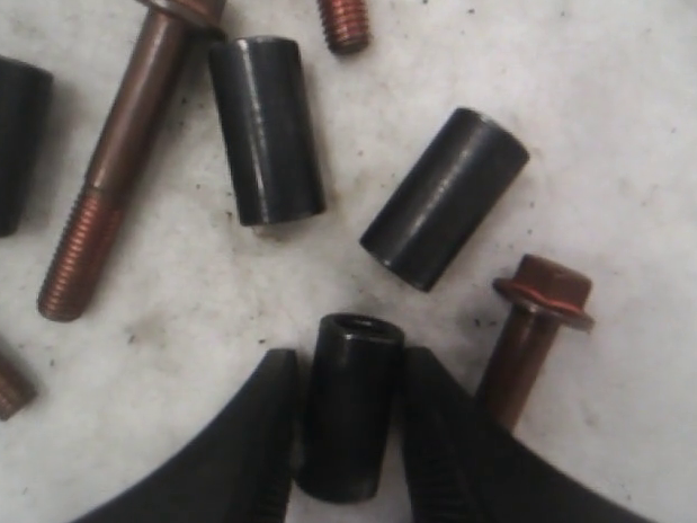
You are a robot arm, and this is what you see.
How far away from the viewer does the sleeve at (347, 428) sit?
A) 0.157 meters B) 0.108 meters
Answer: B
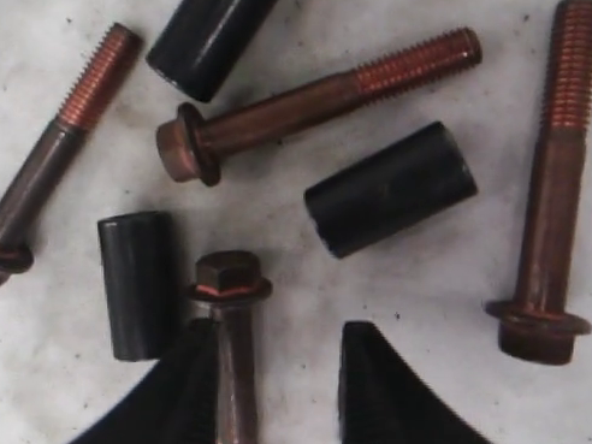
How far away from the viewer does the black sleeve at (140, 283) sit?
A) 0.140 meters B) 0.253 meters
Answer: A
